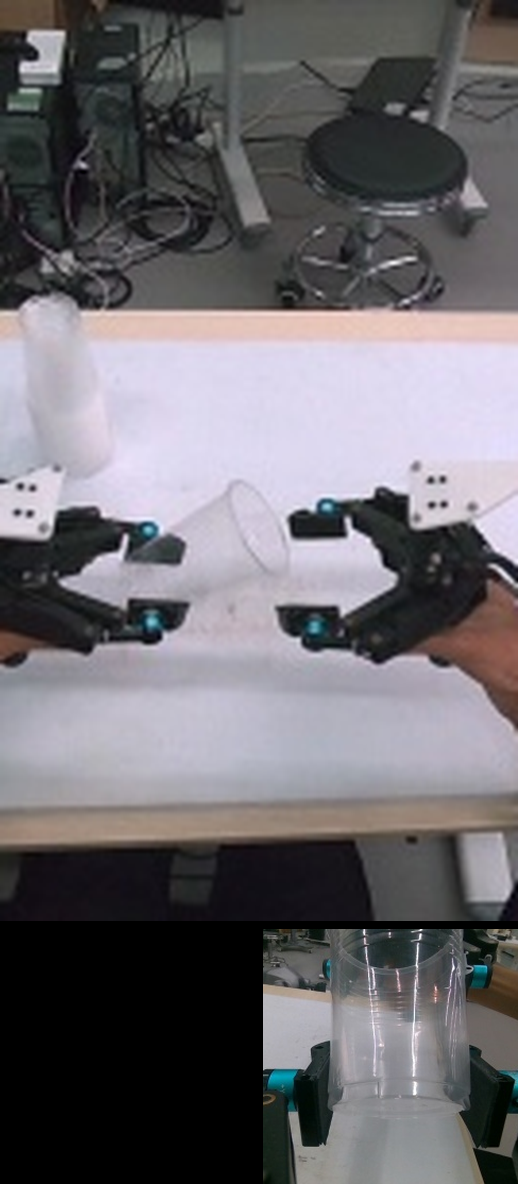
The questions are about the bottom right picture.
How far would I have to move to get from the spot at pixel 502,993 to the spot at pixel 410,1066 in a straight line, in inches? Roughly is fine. roughly 11 in
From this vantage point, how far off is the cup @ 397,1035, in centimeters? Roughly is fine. roughly 8 cm
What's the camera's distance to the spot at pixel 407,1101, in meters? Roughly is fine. roughly 0.08 m
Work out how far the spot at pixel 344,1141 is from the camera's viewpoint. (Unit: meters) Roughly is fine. roughly 0.23 m
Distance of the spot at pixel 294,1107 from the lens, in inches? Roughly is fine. roughly 3 in
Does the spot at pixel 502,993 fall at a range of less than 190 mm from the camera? no
